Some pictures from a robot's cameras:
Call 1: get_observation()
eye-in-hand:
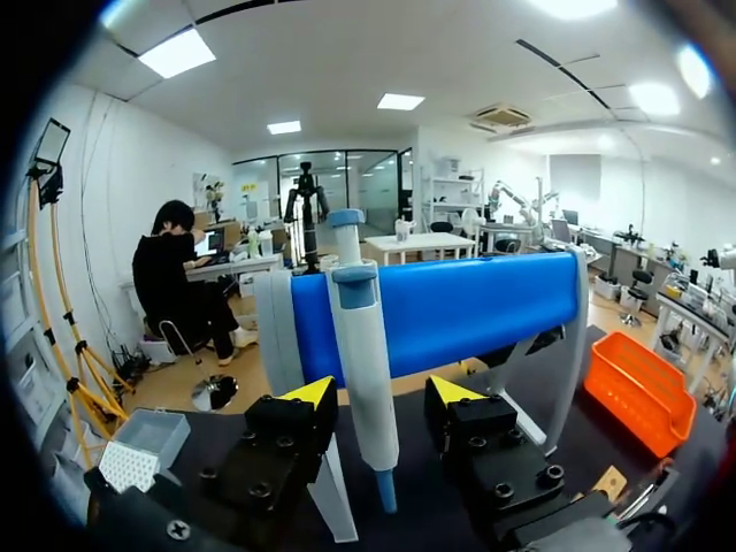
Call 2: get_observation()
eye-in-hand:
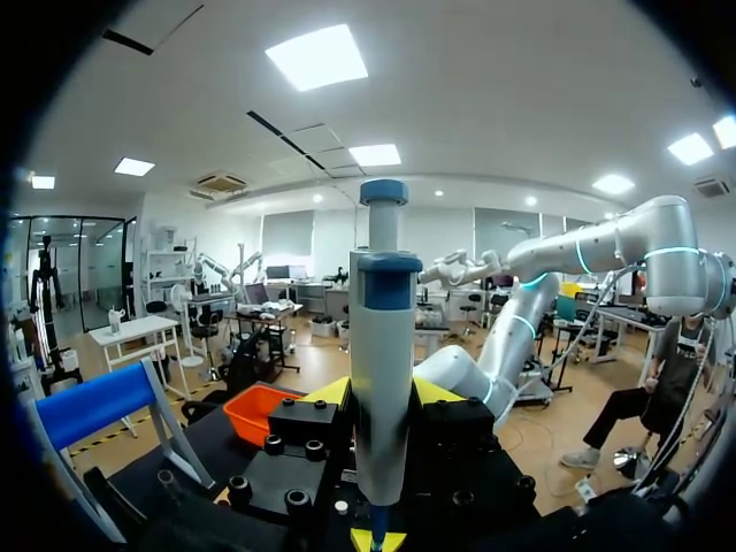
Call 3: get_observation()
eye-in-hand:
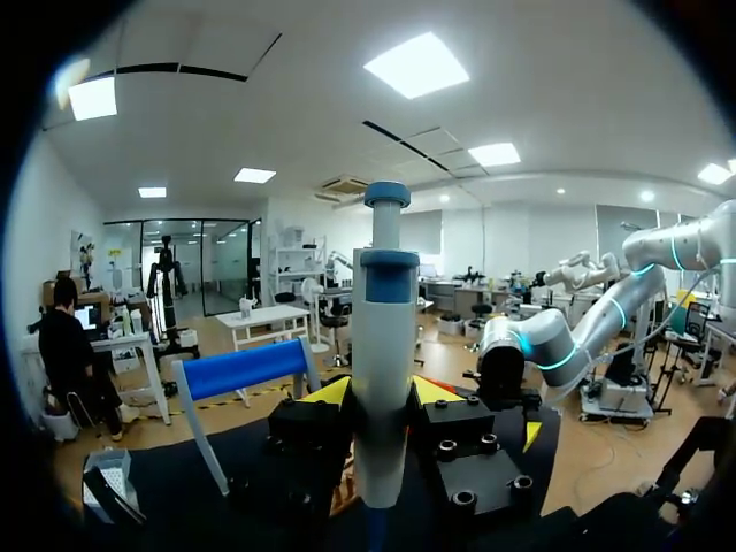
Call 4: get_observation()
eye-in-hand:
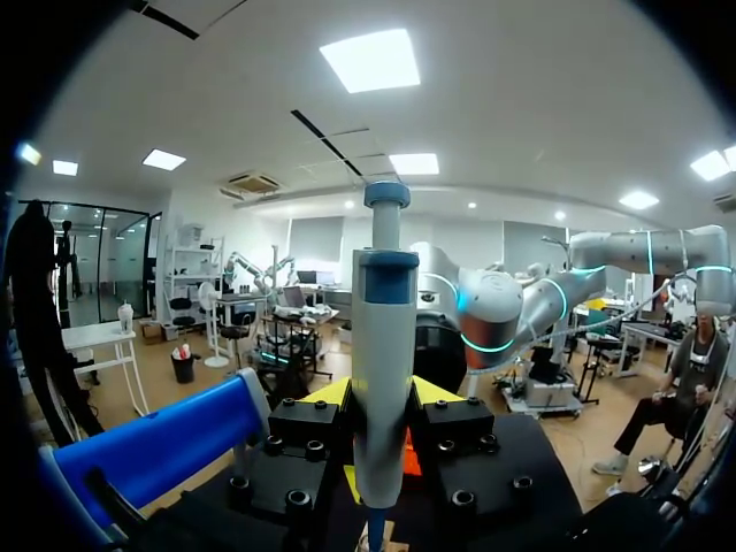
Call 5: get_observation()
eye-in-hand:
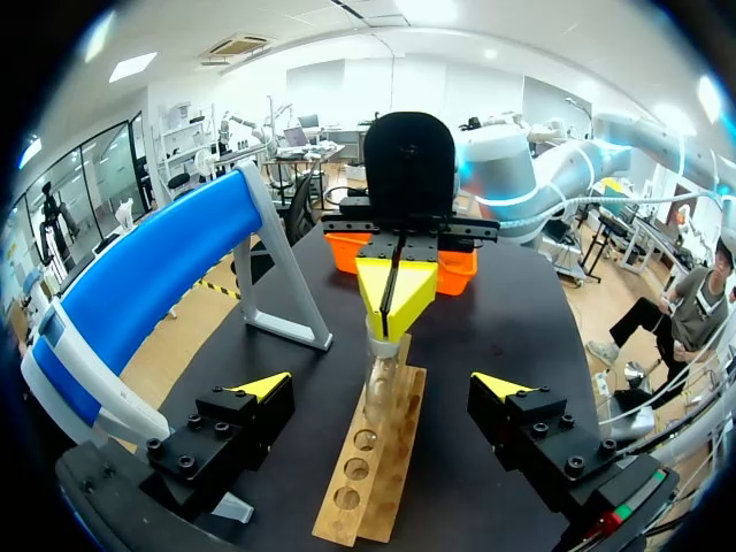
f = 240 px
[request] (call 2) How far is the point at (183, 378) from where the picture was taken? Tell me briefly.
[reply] Estimated at 147 centimeters.
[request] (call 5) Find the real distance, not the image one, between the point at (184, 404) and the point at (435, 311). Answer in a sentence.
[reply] It's about 46 centimeters.
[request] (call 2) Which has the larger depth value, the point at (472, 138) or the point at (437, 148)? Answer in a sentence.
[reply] The farther one is the point at (437, 148).
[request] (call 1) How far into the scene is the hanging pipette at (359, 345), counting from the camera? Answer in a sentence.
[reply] The hanging pipette at (359, 345) sits about 11 centimeters away.
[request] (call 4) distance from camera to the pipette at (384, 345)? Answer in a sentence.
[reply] I'd estimate 9 centimeters.
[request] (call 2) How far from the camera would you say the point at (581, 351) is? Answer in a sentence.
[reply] The depth is 263 centimeters.
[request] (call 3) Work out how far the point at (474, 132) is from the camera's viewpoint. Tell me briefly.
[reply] Approximately 212 centimeters.
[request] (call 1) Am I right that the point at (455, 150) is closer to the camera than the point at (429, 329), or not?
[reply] No
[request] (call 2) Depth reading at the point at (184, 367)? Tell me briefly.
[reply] Depth: 212 centimeters.
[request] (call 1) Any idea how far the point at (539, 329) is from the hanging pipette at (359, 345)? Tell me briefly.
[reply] ~17 centimeters
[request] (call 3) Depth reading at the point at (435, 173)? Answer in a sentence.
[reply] It's roughly 348 centimeters from the lens.
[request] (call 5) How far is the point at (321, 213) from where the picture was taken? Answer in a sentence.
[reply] The point at (321, 213) sits about 249 centimeters away.
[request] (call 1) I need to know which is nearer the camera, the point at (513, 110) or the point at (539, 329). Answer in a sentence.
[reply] The point at (539, 329) is nearer.
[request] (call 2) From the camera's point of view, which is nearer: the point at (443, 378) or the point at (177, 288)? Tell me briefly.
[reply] Should be the point at (443, 378).
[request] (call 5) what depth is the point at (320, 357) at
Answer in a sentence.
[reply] I'd estimate 35 centimeters.
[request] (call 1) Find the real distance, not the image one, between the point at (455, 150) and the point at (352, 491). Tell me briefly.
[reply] Somewhere around 530 centimeters.
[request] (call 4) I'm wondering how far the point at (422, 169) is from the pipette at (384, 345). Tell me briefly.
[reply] Estimated: 334 centimeters.
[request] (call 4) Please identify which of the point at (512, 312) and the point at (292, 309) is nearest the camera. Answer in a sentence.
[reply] That's the point at (512, 312).
